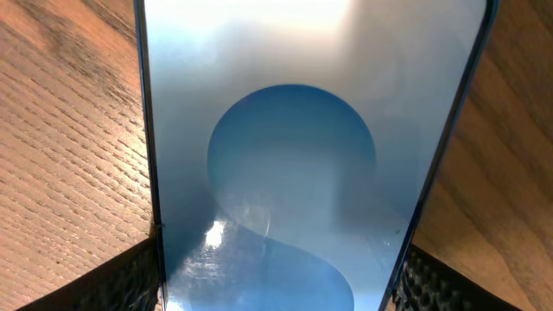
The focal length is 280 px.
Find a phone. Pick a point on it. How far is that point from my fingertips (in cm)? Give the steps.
Where the fingertips would meet: at (275, 255), depth ≈ 9.5 cm
Phone: at (304, 91), depth ≈ 7.2 cm
Ahead = object depth − fingertip depth = 7.2 − 9.5 = -2.3 cm
Right of the fingertips ≈ 0.8 cm
Down from the fingertips ≈ -5.0 cm
Total distance = √(ahead² + right² + down²) = √((-2.3)² + 0.8² + (-5.0)²) = 5.6 cm
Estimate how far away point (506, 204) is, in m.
0.09
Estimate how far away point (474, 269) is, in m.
0.10
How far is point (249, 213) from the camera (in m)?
0.09
